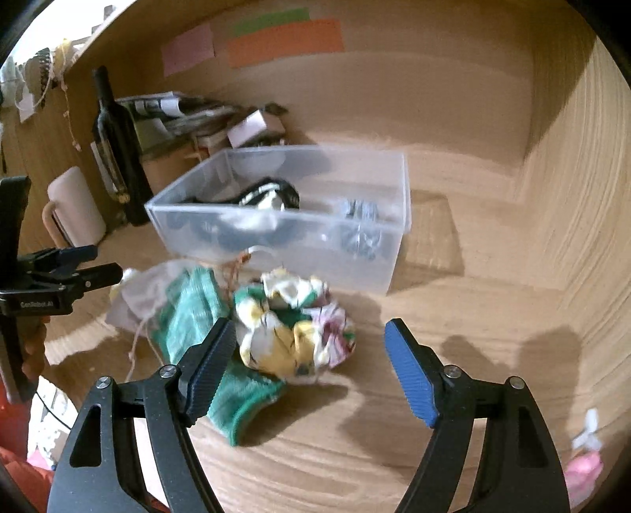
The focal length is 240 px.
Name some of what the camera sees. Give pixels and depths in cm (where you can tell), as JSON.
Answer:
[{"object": "white drawstring pouch", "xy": [145, 294], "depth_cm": 16.0}, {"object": "crumpled floral cloth", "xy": [294, 327], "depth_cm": 13.2}, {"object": "clear plastic bin", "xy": [221, 233]}, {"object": "green cloth", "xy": [196, 315], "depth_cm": 12.9}]

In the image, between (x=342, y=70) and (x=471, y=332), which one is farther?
(x=342, y=70)

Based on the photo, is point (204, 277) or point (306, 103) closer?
point (204, 277)

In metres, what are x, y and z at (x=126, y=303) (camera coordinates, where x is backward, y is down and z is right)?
(-0.158, 0.035, -0.151)

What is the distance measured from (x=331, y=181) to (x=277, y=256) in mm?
154

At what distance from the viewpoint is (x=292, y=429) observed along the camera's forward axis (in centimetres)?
12.9

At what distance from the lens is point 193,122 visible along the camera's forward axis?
1.000 feet

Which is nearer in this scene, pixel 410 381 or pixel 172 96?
pixel 410 381

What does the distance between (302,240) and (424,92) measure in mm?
317

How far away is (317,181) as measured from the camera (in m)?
0.317

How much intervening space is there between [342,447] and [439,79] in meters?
0.450

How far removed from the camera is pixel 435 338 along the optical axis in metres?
0.164

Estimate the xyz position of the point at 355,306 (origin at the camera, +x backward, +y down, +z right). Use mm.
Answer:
(-198, 38, 39)

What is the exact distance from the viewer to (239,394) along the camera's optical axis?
0.380ft

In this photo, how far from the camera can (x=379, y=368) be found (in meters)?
0.155

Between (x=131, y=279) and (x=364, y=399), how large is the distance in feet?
0.668

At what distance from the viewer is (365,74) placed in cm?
28.9

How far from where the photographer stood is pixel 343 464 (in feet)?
0.357
